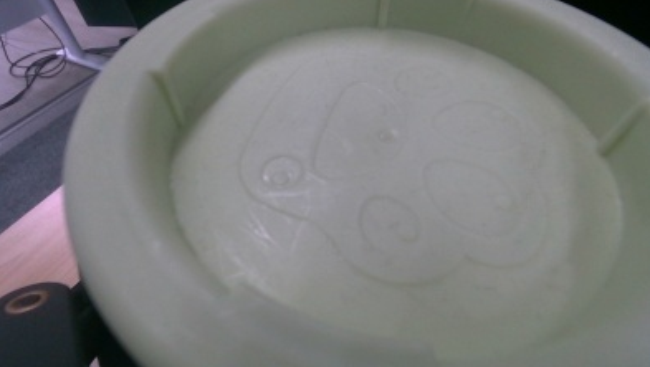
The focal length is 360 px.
What's the depth to the green lid at [384, 189]?
A) 3.0 in
B) 4.3 in
C) 8.7 in
D) 6.1 in
-> B
Identify the one closer to the camera: pixel [311, 109] or pixel [230, 159].
A) pixel [311, 109]
B) pixel [230, 159]
-> B
Which of pixel [535, 290] and pixel [52, 126] is at the front, depth-wise?
A) pixel [52, 126]
B) pixel [535, 290]
-> B
Checking: how far is pixel [217, 147] from my camera right now?
A) 4.6 in
B) 2.9 in
-> A
How far back from the lens is pixel [4, 2]?
A) 58.1 in
B) 36.3 in
-> A
